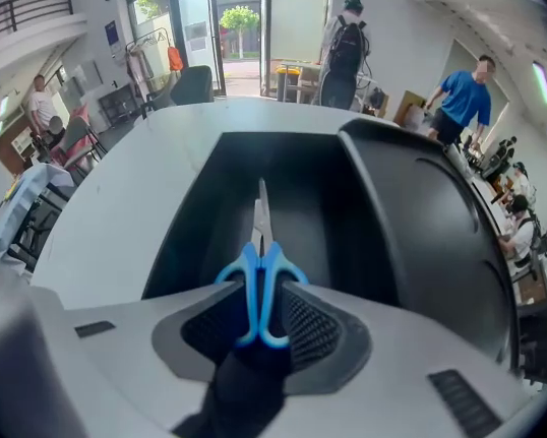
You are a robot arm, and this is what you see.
Verify: the spot at <270, 64> has smaller depth from the camera than the spot at <238, 85>.
A. No
B. Yes
Answer: B
What's the depth of the spot at <163, 96> in this frame?
A. 0.42 m
B. 0.89 m
C. 1.90 m
Answer: B
In the actual world, the spot at <312, 75> is how far from the spot at <270, 64>?
A. 1.90 m
B. 1.19 m
C. 0.74 m
D. 3.03 m
Answer: B
how far between the spot at <225, 68> and the spot at <146, 88>
A. 1.80 m
B. 3.95 m
Answer: A
Now find how far the spot at <388, 89> is from the spot at <163, 96>.
A. 14.46 m
B. 7.15 m
C. 3.53 m
D. 1.75 m
Answer: C
Say the depth of the spot at <388, 89>.
A. 1.25 m
B. 1.91 m
C. 0.82 m
Answer: B
I'm trying to tell which is farther from the camera, the spot at <312, 75> or the spot at <146, 88>.
A. the spot at <312, 75>
B. the spot at <146, 88>
Answer: B
